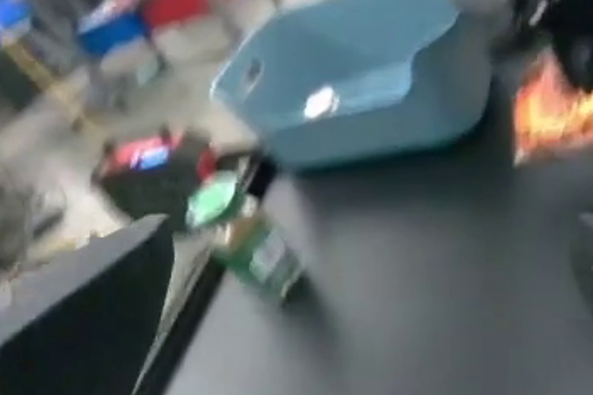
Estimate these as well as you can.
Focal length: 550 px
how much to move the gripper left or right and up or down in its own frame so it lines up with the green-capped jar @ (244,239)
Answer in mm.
It's 75 mm to the left and 166 mm down in the gripper's frame.
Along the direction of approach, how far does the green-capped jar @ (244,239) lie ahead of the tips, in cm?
I'd say 28.4 cm.
